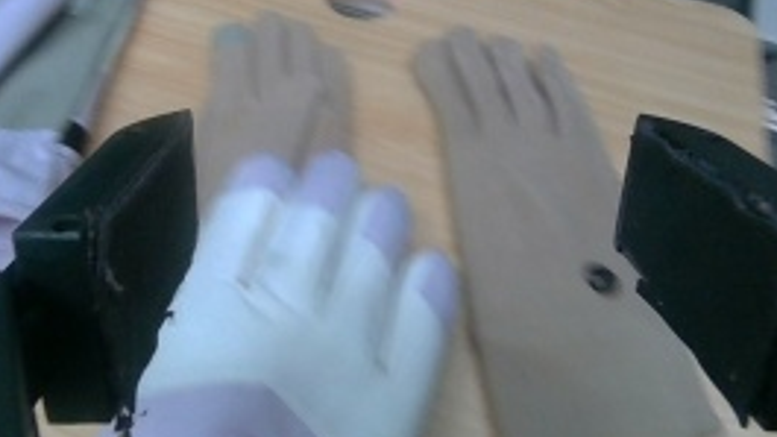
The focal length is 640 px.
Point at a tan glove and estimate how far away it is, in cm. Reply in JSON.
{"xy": [280, 101], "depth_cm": 33.7}
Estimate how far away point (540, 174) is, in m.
0.314
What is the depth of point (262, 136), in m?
0.323
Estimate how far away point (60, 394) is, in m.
0.070
